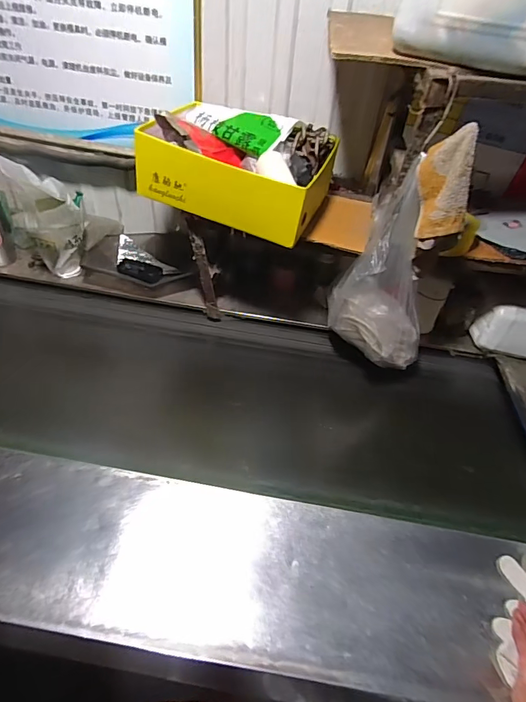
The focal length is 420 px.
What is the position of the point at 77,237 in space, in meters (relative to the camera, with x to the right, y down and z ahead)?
(-0.434, -0.264, 0.975)

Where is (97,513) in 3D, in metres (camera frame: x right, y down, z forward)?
(-0.241, 0.237, 0.609)

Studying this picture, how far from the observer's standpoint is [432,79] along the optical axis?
61.0cm

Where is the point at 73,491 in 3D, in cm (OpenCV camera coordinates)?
(-28.6, 21.2, 62.9)

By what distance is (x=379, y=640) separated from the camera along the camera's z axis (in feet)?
1.783

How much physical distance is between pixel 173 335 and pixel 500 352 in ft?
2.655

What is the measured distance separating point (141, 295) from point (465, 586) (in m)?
0.923

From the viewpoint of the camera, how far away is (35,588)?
1.766 feet

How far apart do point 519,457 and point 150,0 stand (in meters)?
1.181

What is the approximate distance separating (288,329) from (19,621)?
0.746 metres

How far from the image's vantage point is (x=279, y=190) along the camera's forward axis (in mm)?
731

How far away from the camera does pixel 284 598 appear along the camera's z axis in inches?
22.49

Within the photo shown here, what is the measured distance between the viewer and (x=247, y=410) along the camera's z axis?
0.931 m

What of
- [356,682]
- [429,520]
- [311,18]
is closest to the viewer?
[356,682]

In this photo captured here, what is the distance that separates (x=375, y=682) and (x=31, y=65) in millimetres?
1308

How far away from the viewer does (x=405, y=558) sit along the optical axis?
0.628 meters

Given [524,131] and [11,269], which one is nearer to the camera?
[524,131]

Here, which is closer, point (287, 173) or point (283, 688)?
point (283, 688)

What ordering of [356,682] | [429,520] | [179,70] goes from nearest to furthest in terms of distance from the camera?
1. [356,682]
2. [429,520]
3. [179,70]

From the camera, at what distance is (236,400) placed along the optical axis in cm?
94.3

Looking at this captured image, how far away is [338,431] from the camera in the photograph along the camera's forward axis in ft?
3.002

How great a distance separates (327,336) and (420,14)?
63.7 centimetres

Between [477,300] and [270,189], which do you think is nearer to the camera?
[270,189]
